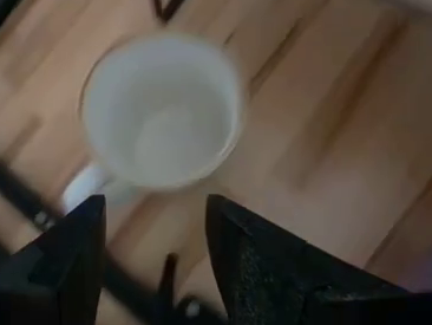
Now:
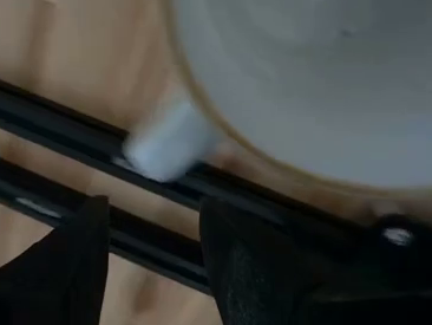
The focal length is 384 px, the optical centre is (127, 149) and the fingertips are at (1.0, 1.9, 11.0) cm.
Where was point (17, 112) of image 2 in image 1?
out of view
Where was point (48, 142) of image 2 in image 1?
[2, 194]
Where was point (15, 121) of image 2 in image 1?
out of view
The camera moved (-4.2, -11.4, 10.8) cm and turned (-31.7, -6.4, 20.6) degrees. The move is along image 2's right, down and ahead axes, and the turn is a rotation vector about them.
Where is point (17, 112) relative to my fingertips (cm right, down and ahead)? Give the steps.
In image 1: out of view, so can't triangulate
Depth by eye ≈ 22.7 cm
Right of the camera = (x - centre x) × depth / focal length = (17 - 127) × 22.7 / 384 = -6.5 cm
Down from the camera = (y - centre y) × depth / focal length = (112 - 149) × 22.7 / 384 = -2.2 cm
Offset = (right, down, depth) - fingertips = (-6.5, -2.2, 22.7) - (1.0, 1.9, 11.0) = (-7.5, -4.1, 11.7) cm
Between the fingers? no
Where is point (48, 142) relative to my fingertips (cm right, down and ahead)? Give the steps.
In image 1: (2, 194)
Lens distortion: small
With the camera's turn undone = (2, 194) rotated by (31.7, 6.4, -20.6) degrees = (27, 14)
Parallax in y = 14 - 142 = -128 px
Pixels from centre = 14 - 149 = -135 px
Depth = (focal length × move down - pixels from centre × move ahead) / parallax = (384 × (-11.4) - (-135) × 10.8) / (-128) = (-4377.6 - (-1458)) / (-128) = -2919.6 / (-128) = 22.8 cm
Right of the camera = (x - centre x) × depth / focal length = (48 - 127) × 22.8 / 384 = -4.7 cm
Down from the camera = (y - centre y) × depth / focal length = (142 - 149) × 22.8 / 384 = -0.4 cm
Offset = (right, down, depth) - fingertips = (-4.7, -0.4, 22.8) - (1.0, 1.9, 11.0) = (-5.7, -2.3, 11.8) cm
Between the fingers? no
